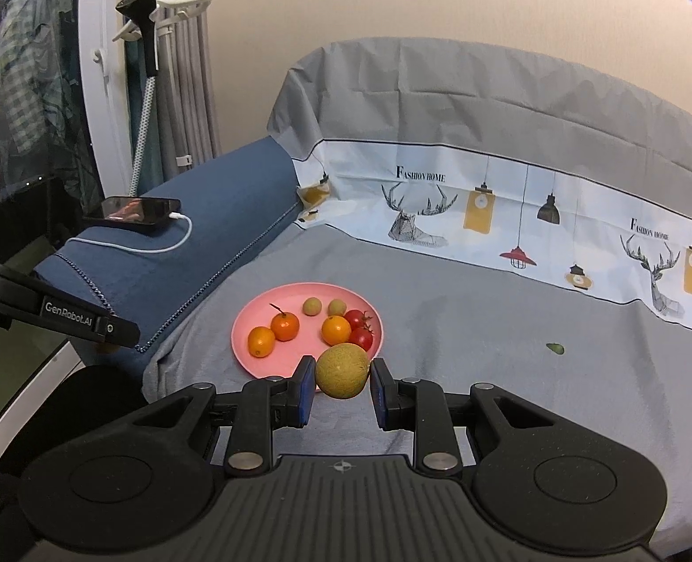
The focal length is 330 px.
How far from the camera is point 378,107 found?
68.3cm

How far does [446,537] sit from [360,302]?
0.439 m

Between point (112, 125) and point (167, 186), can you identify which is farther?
point (112, 125)

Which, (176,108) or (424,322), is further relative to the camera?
(176,108)

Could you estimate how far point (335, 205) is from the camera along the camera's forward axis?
0.769m

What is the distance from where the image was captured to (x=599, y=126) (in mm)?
530

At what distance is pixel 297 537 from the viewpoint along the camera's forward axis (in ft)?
0.124

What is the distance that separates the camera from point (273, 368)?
0.392m

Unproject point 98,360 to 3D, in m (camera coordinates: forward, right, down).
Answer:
(0.325, -0.316, 0.100)

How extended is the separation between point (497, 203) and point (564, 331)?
1.147 ft

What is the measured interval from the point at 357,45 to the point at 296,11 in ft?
1.017

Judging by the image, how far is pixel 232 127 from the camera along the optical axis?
3.432 ft

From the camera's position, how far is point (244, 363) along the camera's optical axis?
0.379 meters

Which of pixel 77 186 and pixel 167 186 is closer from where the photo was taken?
pixel 167 186

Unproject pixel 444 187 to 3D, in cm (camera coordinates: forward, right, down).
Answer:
(69.4, 22.0, -20.9)

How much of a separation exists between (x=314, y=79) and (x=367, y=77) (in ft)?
0.437

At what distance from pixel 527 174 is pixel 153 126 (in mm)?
988

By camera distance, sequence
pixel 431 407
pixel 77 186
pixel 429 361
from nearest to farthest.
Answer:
pixel 431 407
pixel 429 361
pixel 77 186

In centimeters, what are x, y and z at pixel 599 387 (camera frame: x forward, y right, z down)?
(34.4, 35.5, 14.6)

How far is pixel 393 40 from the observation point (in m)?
0.622

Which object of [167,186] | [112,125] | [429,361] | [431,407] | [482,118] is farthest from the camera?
[112,125]

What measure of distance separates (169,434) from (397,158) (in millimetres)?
752

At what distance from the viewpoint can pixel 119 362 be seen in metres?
0.323
